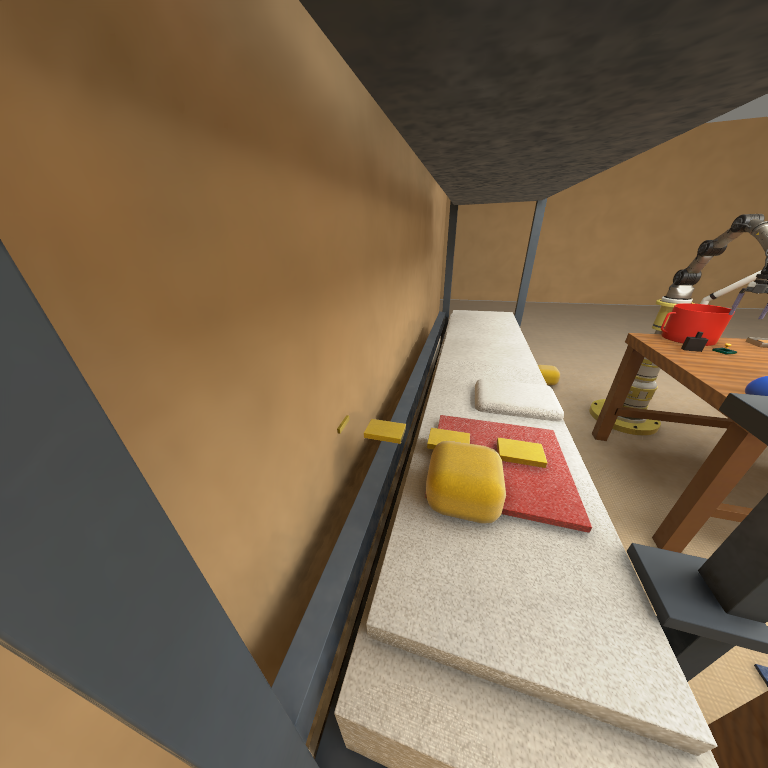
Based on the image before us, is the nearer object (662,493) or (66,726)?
(66,726)

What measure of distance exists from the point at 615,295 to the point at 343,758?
695.0 centimetres

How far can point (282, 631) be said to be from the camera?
0.700 metres

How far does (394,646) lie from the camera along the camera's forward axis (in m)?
0.489

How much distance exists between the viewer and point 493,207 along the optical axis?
5.165 m

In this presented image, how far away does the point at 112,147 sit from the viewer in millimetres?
277

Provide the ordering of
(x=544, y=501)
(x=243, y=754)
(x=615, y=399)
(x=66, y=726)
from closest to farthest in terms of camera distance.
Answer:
(x=243, y=754) → (x=66, y=726) → (x=544, y=501) → (x=615, y=399)

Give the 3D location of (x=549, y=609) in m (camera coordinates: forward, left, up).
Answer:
(0.490, -0.292, -0.398)

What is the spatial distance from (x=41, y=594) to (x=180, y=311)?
13.21 inches

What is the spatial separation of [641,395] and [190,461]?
257.3 centimetres

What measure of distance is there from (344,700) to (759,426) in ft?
2.298

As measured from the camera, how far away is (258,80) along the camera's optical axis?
1.450ft

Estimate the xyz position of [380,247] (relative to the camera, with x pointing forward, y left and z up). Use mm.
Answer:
(1115, 14, 549)

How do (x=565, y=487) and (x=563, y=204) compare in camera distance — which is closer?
(x=565, y=487)

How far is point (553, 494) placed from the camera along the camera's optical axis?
2.208 ft

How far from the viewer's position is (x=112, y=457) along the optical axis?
12.6cm

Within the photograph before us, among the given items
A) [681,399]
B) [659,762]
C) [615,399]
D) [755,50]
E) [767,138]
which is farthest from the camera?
[767,138]

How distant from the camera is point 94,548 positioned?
123 mm

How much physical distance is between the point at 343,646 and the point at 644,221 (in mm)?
6919

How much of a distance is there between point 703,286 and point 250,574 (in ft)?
24.846

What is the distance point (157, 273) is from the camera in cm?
33.0

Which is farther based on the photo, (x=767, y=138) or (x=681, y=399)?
(x=767, y=138)

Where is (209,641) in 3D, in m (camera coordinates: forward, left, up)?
(0.194, 0.122, -0.180)
